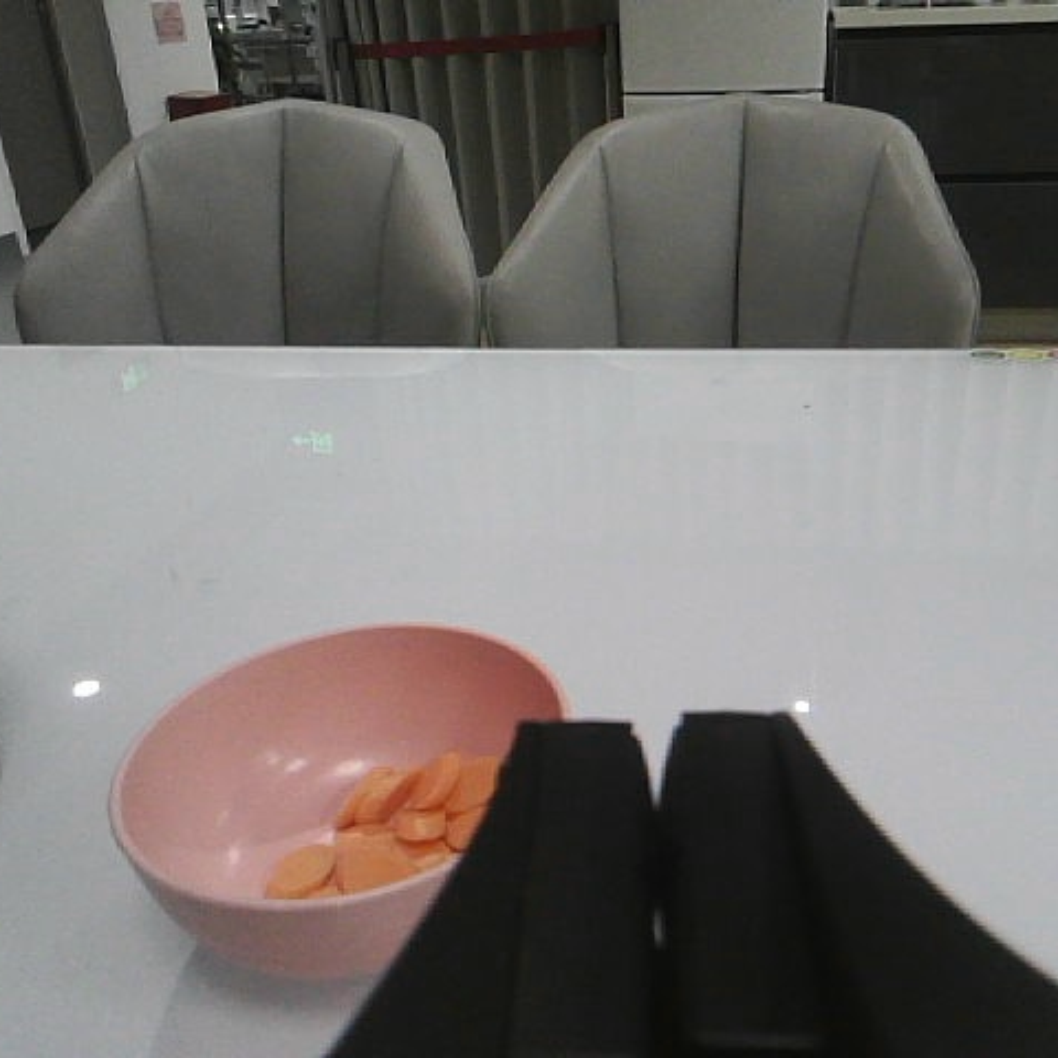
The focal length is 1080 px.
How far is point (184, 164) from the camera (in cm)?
117.8
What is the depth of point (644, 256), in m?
1.142
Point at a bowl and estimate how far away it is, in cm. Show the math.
Location: (236, 776)
Edges: (201, 939), (420, 625)
Apparent span = sqrt((420 - 201)^2 + (939 - 625)^2) = 383 px
Actual span ≈ 12.7 cm
Distance = focal length * actual span / apparent span = 1080 * 12.7 / 383 = 35.8 cm
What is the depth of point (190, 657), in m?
0.488
